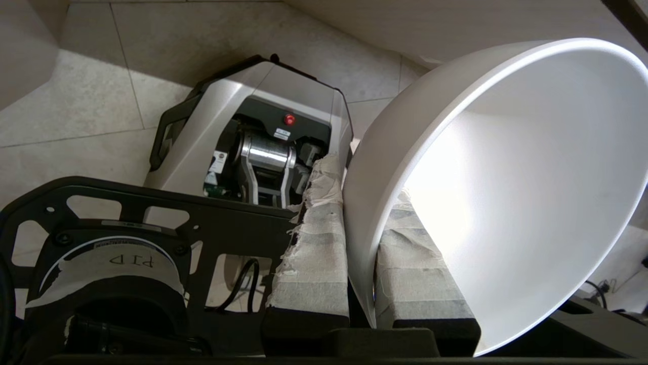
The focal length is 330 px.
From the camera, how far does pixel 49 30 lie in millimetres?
680

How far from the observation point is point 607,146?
4.80 inches

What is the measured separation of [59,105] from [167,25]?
0.35 metres

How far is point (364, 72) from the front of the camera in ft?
3.80

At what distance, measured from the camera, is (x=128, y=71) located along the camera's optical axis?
0.88 meters

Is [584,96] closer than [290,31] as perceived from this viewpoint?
Yes

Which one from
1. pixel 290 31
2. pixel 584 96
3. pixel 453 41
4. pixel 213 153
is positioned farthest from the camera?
pixel 290 31

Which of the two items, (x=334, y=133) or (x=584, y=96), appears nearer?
(x=584, y=96)

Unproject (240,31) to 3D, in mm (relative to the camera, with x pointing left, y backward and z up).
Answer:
(241, -947, 454)

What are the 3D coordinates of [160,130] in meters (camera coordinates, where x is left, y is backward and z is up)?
(0.393, -0.786, 0.139)

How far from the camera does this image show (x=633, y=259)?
2720 millimetres

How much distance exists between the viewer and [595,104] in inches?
4.46

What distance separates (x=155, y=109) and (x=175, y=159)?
0.808 feet

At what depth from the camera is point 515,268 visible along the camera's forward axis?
147mm

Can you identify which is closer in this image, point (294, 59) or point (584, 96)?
point (584, 96)

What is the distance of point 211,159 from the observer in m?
0.83

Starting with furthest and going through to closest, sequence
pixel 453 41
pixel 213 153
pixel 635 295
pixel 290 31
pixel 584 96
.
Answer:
pixel 635 295, pixel 290 31, pixel 213 153, pixel 453 41, pixel 584 96

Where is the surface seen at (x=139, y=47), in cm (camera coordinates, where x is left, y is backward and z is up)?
(49.1, -86.6, 37.2)

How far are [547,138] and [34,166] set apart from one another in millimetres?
1156

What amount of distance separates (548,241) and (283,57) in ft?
3.32

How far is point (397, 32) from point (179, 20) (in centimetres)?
57.7

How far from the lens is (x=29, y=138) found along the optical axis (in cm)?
85.1

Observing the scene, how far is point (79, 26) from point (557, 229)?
104.1 cm
